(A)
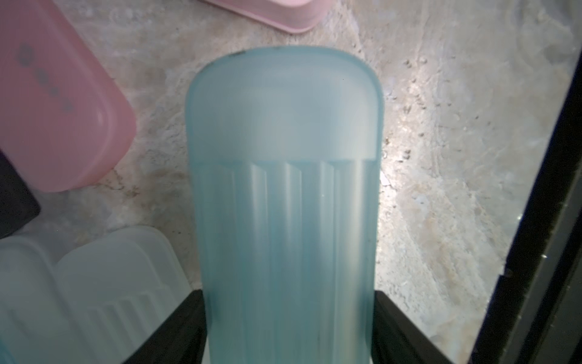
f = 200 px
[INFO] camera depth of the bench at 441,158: 114mm
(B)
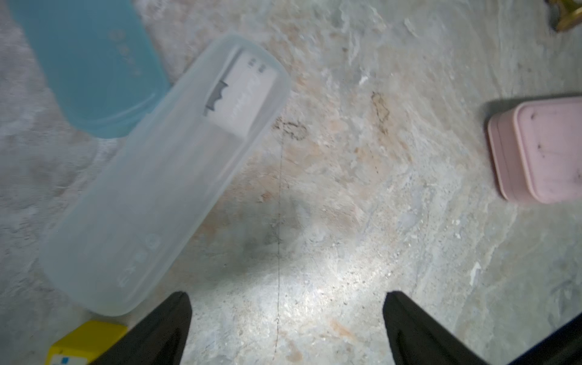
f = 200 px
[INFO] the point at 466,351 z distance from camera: 62mm
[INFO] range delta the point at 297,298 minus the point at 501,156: -27mm
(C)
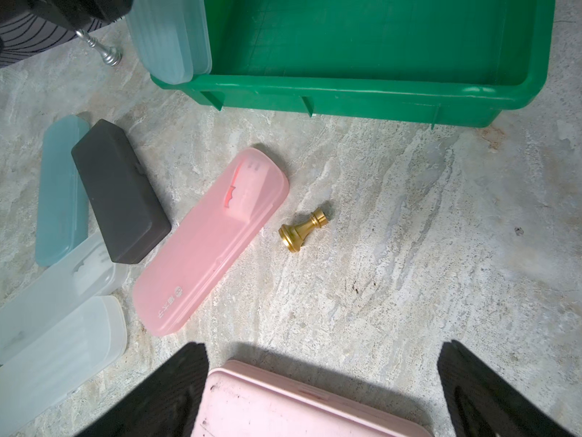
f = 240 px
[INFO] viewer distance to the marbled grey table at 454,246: 196mm
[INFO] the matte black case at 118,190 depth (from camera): 323mm
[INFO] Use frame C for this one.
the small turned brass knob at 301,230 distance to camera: 232mm
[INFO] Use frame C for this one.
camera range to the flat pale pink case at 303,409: 194mm
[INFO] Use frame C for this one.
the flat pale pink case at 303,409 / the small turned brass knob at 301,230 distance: 135mm
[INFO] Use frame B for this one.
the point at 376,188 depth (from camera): 192mm
